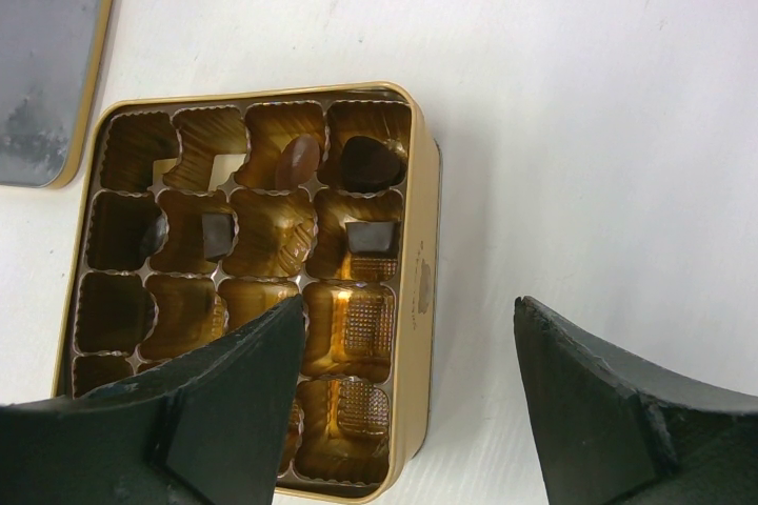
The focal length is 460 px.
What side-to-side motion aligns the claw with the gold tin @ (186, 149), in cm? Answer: Lining my fingers up with the gold tin @ (186, 149) takes a sideways move of 11.6 centimetres left.
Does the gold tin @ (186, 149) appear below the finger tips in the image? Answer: No.
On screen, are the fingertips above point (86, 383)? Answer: Yes.
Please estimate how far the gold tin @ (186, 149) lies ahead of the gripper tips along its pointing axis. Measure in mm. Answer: The gold tin @ (186, 149) lies ahead of the gripper tips, along the gripper axis, by 110 millimetres.
